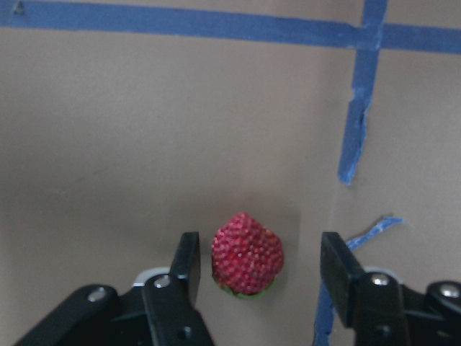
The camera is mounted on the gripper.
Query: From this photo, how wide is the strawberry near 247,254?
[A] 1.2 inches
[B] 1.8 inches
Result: A
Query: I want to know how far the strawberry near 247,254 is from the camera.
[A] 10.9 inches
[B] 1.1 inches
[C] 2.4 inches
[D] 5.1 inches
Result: D
